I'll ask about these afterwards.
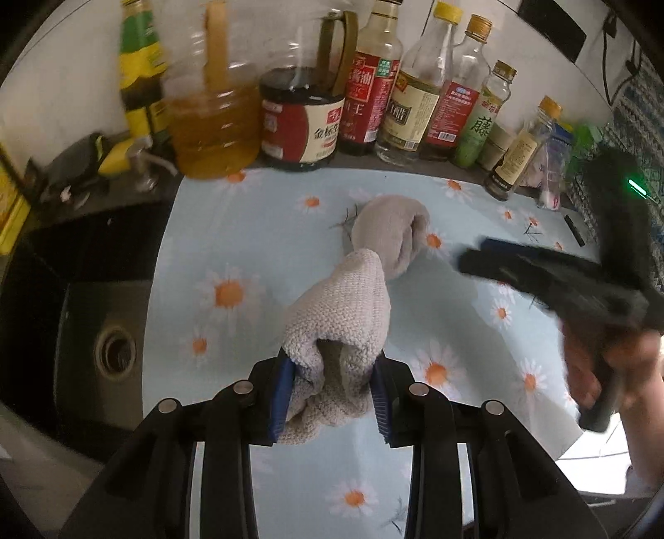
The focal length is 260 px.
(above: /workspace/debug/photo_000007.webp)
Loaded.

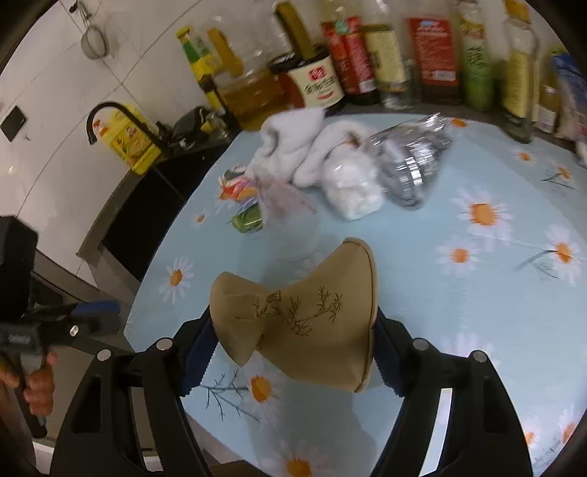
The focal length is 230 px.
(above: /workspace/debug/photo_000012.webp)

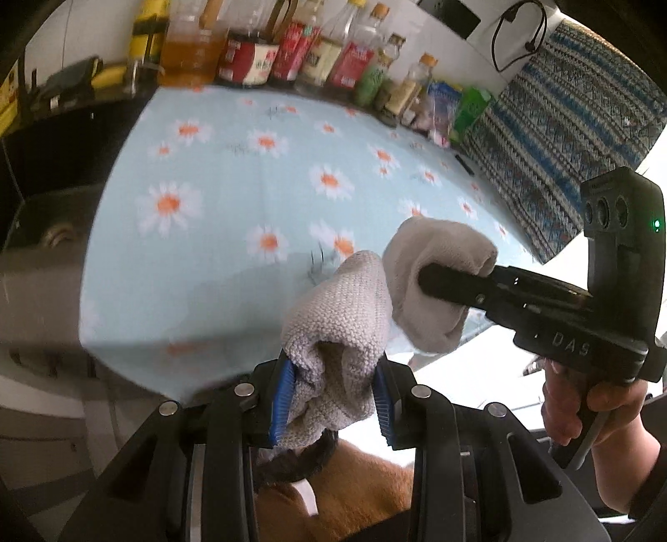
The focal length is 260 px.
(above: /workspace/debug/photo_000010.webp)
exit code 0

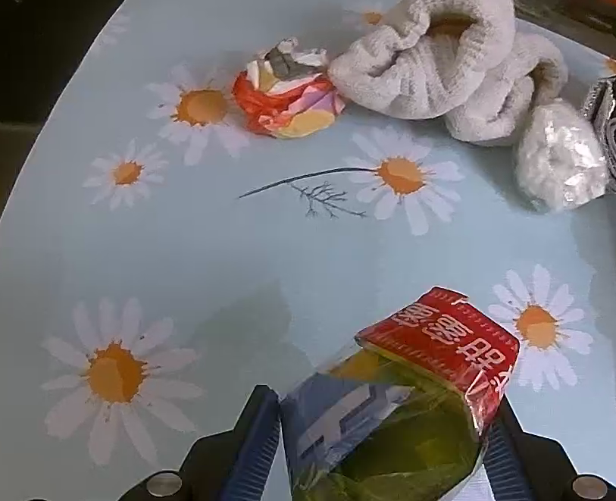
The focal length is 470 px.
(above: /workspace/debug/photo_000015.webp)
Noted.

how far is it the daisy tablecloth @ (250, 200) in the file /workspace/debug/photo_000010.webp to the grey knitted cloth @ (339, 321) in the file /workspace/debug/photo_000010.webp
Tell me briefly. My estimate is 19.0 cm.
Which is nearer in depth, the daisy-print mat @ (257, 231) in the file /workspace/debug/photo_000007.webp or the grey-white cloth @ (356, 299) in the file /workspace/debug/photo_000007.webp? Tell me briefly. That's the grey-white cloth.
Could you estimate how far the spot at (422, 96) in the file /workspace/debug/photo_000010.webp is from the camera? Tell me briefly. 51.2 cm from the camera.
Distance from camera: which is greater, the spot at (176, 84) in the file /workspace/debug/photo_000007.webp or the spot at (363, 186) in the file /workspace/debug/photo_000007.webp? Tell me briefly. The spot at (363, 186) in the file /workspace/debug/photo_000007.webp, by depth.
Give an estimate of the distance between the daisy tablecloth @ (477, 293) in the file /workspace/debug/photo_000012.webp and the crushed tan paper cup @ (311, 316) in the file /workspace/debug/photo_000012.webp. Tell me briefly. Somewhere around 13.4 cm.
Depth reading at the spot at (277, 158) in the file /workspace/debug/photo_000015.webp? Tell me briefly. Its depth is about 21.9 cm.
